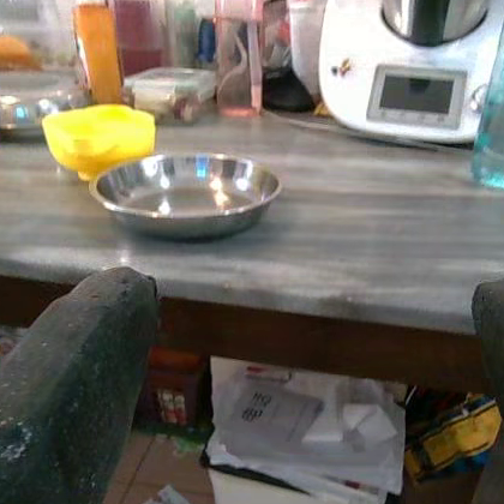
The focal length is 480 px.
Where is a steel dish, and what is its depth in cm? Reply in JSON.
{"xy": [186, 192], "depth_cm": 43.6}
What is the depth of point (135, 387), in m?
0.088
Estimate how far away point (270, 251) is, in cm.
35.9
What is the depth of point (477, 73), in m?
0.624
